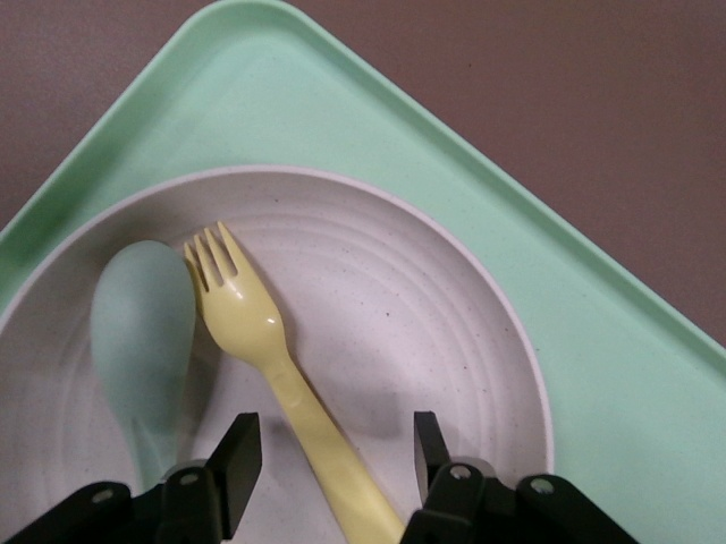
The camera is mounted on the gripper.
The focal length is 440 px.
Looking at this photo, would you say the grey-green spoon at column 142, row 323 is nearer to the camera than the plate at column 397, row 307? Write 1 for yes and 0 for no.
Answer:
1
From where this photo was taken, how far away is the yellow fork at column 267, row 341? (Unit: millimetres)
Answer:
About 160 millimetres
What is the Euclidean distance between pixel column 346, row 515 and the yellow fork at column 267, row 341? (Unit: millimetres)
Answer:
About 71 millimetres
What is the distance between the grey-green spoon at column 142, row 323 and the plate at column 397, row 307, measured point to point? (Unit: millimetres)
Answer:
About 92 millimetres
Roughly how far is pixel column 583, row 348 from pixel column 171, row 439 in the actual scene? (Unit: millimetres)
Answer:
About 165 millimetres
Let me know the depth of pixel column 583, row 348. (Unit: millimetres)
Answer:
About 181 millimetres
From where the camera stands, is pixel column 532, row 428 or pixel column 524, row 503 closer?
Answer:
Pixel column 524, row 503
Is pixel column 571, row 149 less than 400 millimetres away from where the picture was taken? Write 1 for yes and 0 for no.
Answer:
1
